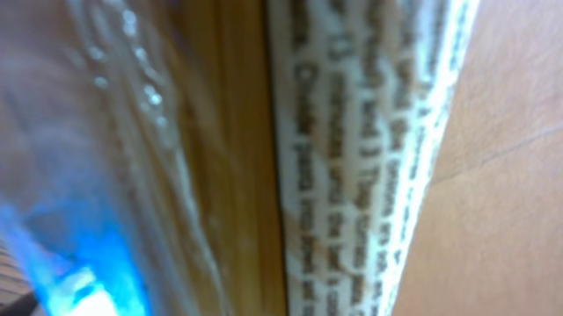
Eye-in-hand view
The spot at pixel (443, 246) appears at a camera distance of 26.7 cm.
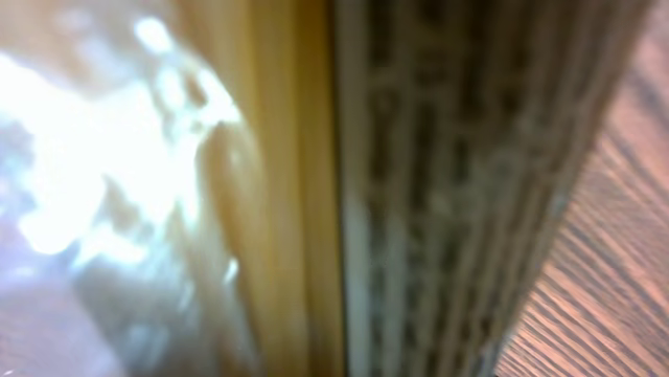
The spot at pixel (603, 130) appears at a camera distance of 8.2 cm.
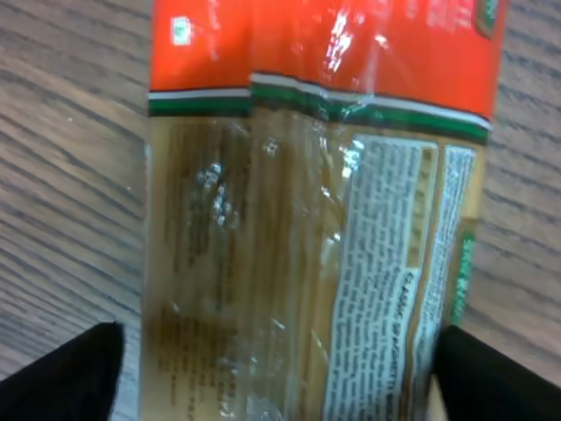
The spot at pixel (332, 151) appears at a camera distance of 7.4 cm.
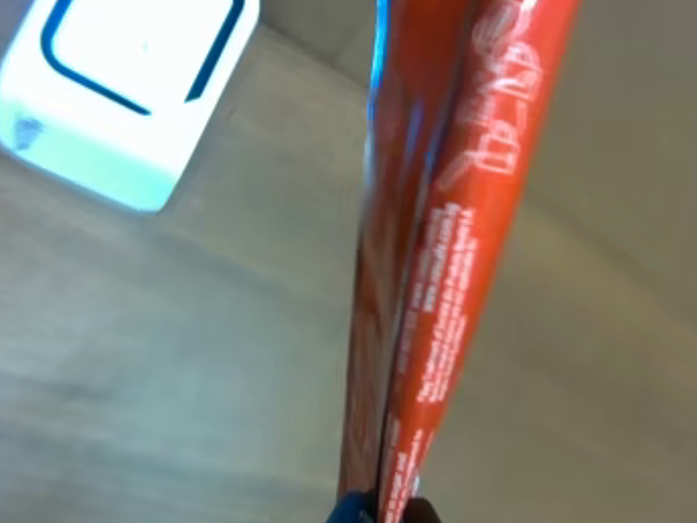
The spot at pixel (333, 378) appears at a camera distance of 38.8 cm.
